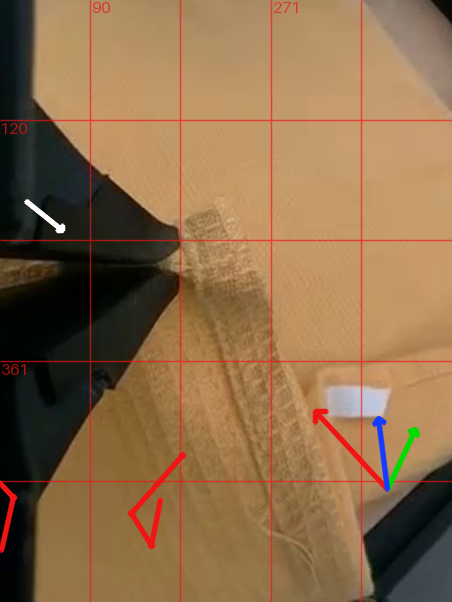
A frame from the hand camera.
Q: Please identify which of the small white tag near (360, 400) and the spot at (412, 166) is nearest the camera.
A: the small white tag near (360, 400)
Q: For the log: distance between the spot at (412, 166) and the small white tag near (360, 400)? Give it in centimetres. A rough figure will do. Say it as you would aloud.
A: seventeen centimetres
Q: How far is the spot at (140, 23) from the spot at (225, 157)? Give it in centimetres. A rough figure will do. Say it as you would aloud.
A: ten centimetres
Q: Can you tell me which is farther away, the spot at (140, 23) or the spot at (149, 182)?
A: the spot at (140, 23)
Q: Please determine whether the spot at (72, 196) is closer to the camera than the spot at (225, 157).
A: yes
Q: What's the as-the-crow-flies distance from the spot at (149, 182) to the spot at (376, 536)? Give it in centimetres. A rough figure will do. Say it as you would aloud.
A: seventeen centimetres
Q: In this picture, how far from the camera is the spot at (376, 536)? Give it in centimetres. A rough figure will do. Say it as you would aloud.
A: twenty-three centimetres
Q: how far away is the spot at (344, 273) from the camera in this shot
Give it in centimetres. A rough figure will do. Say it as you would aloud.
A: twenty-eight centimetres
